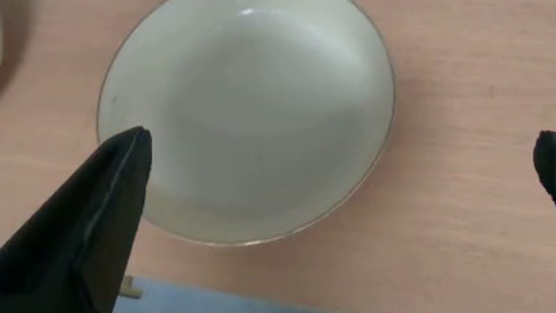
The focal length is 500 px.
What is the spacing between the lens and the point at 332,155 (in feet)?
0.798

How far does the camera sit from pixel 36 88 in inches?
11.17

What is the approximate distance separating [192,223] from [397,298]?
9.8 cm

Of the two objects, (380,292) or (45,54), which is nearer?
(380,292)

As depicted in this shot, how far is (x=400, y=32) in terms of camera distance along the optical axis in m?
0.269

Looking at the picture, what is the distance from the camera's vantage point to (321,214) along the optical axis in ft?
0.751

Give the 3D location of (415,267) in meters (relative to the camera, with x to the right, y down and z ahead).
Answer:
(0.060, 0.049, 0.218)

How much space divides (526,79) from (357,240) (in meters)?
0.121

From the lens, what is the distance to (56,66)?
0.288 m

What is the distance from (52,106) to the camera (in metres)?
0.277

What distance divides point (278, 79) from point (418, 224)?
0.104 m

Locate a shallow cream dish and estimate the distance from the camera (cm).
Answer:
(248, 105), 26.2 cm

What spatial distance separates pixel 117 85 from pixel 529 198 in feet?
0.708

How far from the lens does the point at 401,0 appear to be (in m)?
0.278

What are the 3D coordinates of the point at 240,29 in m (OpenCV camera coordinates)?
(-0.021, -0.071, 0.283)

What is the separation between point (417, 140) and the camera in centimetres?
24.2
